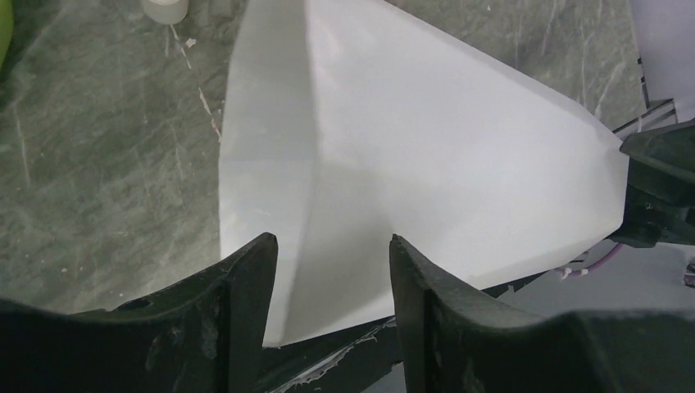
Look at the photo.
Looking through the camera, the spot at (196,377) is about 7.0 cm away.
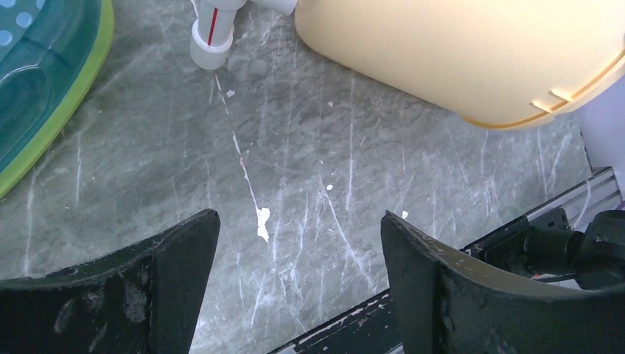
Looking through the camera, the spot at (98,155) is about 26.7 cm away.
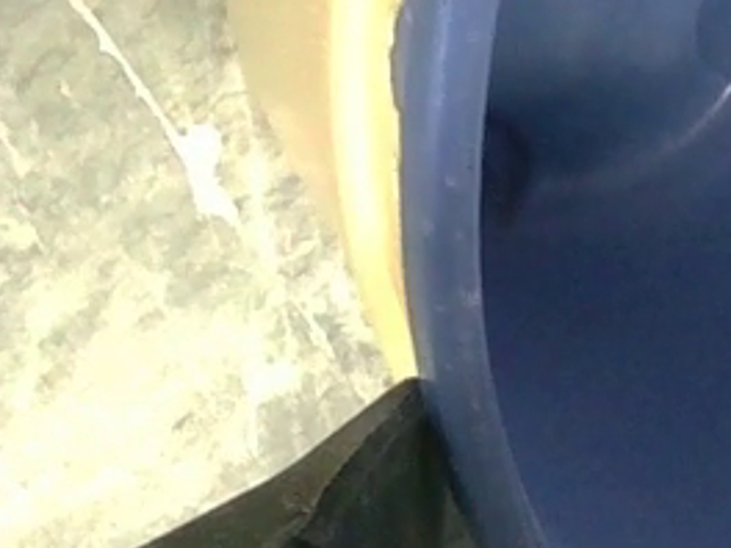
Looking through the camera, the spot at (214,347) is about 42.3 cm away.
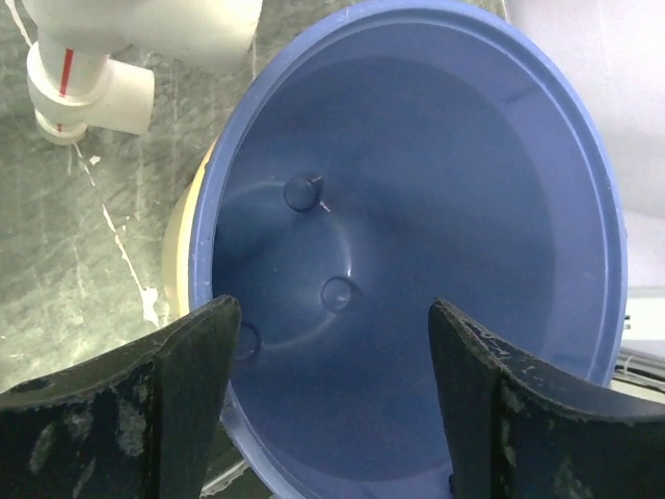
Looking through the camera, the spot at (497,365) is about 8.6 cm away.
